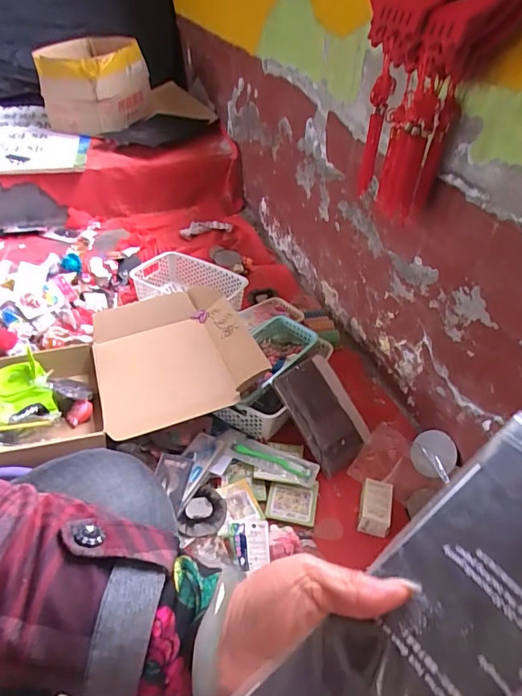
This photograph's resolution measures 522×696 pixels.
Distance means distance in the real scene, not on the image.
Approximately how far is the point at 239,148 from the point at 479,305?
125.3cm

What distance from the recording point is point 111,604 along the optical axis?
0.251 metres

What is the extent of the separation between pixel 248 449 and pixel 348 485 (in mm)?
210

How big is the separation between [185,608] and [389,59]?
2.363ft

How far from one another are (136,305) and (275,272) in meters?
0.500

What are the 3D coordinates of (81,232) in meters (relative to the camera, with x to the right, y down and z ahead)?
(-0.663, -0.426, 1.705)

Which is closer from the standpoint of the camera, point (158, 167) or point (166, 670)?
point (166, 670)

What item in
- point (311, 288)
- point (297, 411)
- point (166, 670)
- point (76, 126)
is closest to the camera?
point (166, 670)

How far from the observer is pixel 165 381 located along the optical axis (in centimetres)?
105.0

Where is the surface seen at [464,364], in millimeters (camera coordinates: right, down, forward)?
(372, 30, 842)

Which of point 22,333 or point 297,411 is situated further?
point 22,333

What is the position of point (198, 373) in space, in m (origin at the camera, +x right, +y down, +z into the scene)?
(-0.141, 0.058, 1.049)

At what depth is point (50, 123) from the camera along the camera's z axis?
7.231 feet

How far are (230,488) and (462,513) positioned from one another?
25.70 inches

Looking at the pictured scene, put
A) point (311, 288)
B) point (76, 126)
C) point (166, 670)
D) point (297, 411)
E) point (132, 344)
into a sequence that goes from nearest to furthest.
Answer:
point (166, 670) → point (297, 411) → point (132, 344) → point (311, 288) → point (76, 126)

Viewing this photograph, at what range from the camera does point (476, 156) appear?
0.704 metres

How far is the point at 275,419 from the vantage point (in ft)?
3.073

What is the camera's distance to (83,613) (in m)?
0.251

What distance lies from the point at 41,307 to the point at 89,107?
1130mm

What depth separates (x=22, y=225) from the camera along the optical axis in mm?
1703

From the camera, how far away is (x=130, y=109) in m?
1.912

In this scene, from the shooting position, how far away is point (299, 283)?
146.3 centimetres

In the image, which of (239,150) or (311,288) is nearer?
(311,288)
